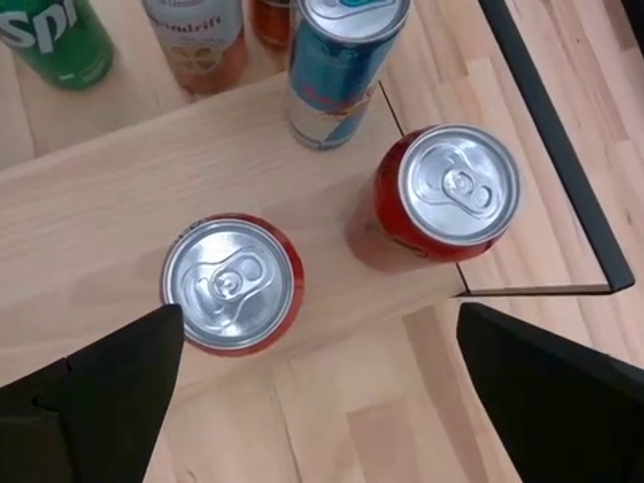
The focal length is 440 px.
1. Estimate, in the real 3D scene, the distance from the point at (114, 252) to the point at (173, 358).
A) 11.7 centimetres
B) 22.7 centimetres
B
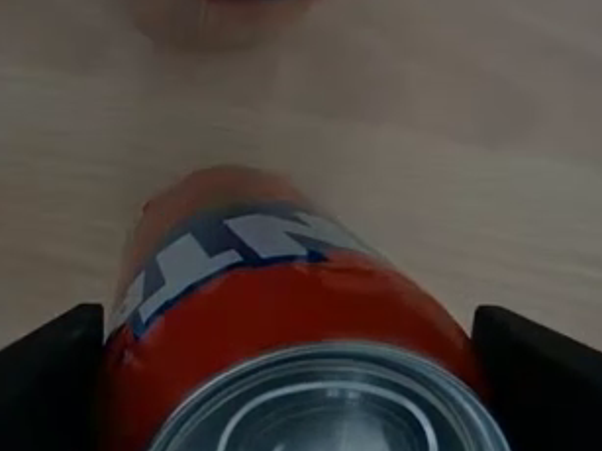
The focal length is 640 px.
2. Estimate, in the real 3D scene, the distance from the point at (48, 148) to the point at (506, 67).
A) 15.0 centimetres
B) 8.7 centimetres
A
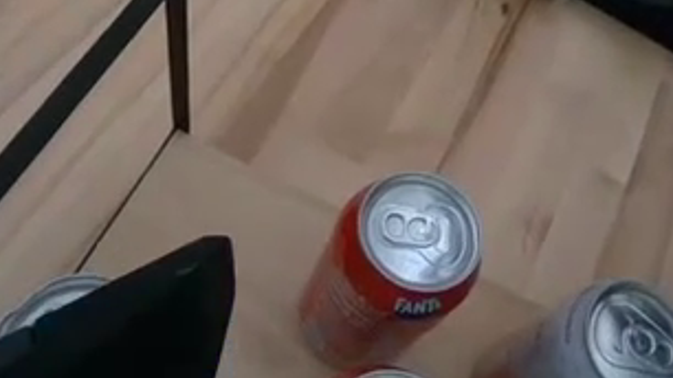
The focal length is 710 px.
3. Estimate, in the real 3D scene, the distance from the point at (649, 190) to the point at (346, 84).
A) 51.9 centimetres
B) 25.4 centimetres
B
